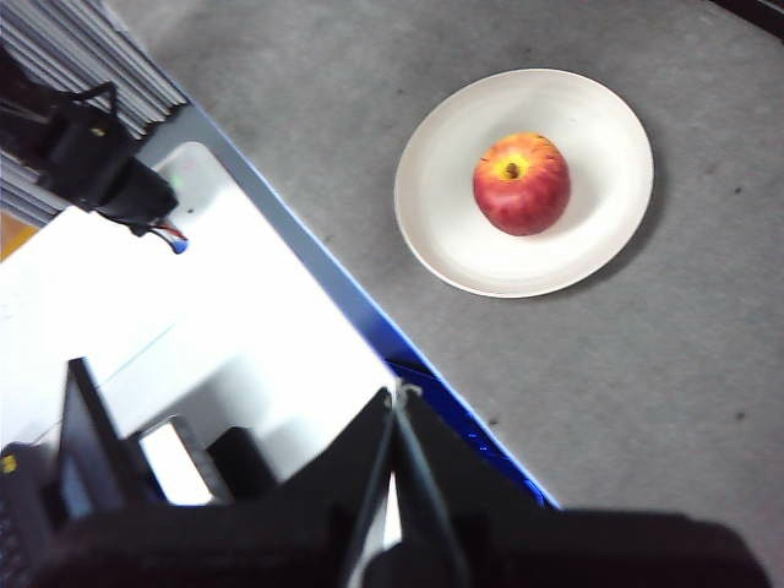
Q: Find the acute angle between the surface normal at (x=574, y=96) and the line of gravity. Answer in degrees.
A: 30
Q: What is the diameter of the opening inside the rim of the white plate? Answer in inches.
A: 7.3
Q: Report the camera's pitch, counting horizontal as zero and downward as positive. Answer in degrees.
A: 65
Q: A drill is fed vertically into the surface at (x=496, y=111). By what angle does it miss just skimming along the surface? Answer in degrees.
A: 69
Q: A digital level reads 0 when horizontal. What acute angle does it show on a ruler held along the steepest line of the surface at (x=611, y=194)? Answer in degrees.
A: 21
